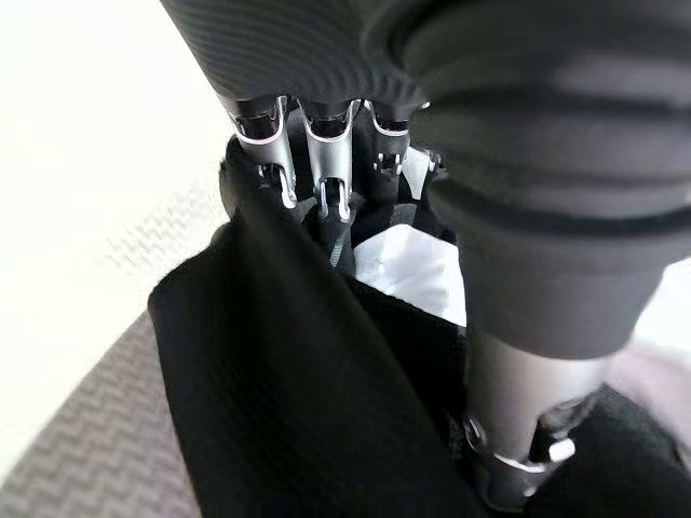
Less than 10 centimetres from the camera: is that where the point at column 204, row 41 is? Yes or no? yes
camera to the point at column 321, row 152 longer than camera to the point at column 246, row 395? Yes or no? yes
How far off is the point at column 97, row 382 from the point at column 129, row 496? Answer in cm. ~2.6 centimetres
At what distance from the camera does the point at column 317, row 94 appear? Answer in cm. ~8.5 centimetres
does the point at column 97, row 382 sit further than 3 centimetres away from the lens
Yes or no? yes
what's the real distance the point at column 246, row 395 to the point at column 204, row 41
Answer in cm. ~7.8 centimetres
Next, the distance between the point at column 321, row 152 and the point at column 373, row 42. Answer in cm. ~6.4 centimetres
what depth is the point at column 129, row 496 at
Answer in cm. ~6.6 centimetres
